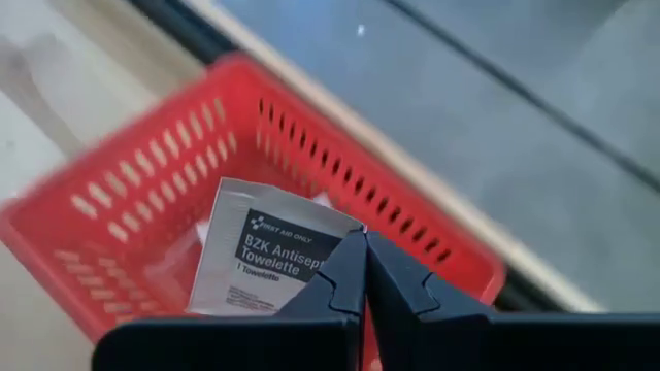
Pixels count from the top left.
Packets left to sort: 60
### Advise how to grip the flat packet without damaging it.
Pinch it gently by an edge so that the thin wrapper doesn't tear.

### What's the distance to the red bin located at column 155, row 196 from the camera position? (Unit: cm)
15.7 cm.

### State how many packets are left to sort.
There are 60 packets left to sort.

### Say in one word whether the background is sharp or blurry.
Blurry

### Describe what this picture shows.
A dark gripper is at a white antiseptic towelette packet, above a red plastic basket with slotted sides.

